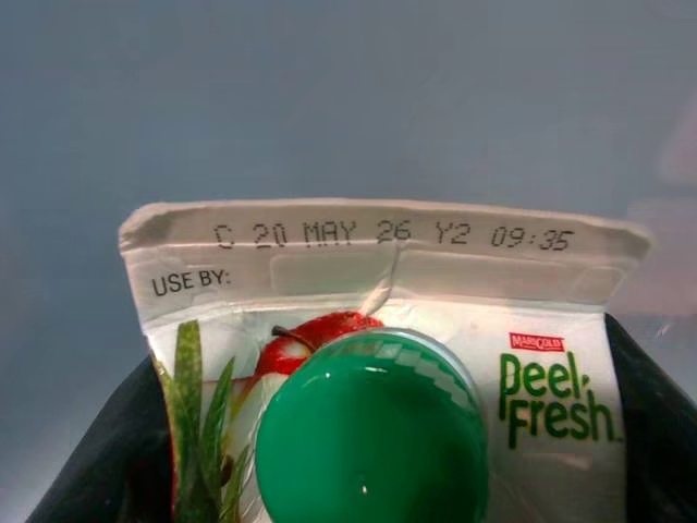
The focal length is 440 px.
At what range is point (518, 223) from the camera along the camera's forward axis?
69mm

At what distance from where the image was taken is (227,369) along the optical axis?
6.7 centimetres

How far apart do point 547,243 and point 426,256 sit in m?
0.02

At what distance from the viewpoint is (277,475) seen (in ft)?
0.20

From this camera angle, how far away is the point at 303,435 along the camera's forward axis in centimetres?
6.1

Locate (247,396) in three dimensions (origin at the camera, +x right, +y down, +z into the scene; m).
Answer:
(-0.016, 0.021, 0.068)

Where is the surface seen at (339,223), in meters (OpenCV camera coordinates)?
(-0.002, -0.005, 0.067)

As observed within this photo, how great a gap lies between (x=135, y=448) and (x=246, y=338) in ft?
0.07

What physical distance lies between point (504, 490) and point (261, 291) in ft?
0.15

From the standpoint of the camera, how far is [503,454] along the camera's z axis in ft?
0.21

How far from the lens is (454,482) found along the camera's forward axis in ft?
0.19

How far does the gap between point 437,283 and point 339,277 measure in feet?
0.05

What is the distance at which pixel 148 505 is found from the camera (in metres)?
0.06

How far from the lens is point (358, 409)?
0.06 metres

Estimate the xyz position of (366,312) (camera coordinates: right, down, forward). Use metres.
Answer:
(0.003, 0.009, 0.072)

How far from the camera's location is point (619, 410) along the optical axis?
6.6cm

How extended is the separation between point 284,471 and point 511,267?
46mm

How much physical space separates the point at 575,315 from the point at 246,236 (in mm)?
55
